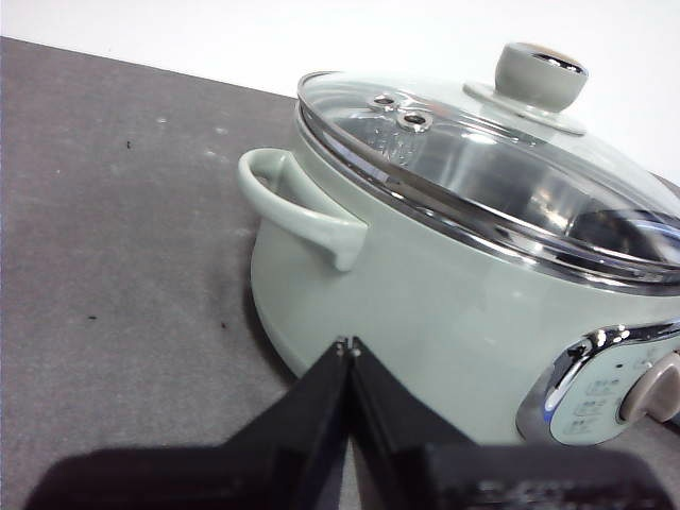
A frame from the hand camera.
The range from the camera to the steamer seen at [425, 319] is 0.204 m.
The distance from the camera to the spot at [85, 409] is 0.231 m.
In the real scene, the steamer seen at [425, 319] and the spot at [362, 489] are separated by 0.106 m, point to point.
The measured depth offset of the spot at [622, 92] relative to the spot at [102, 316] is 0.568 m.
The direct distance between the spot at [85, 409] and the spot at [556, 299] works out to 0.218 m.
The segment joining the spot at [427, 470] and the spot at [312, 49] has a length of 0.748 m.
